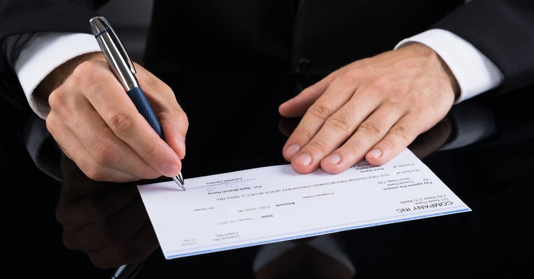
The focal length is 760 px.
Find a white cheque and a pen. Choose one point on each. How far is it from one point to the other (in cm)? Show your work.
White cheque: pixel (290, 205), depth ~ 49.4 cm
Pen: pixel (126, 74), depth ~ 50.3 cm
Gap in the image plane ~ 13.9 cm
Depth gap = 50.3 - 49.4 = 0.9 cm
Total distance = sqrt(gap in the image plane**2 + depth gap**2) = sqrt(13.9**2 + 0.9**2) = 13.9 cm
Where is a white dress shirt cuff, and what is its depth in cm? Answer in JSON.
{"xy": [461, 61], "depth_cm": 67.3}
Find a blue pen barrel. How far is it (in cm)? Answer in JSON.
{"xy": [145, 109], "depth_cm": 50.4}
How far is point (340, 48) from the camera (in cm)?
88.8
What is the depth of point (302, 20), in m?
0.836
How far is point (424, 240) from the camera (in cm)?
46.2
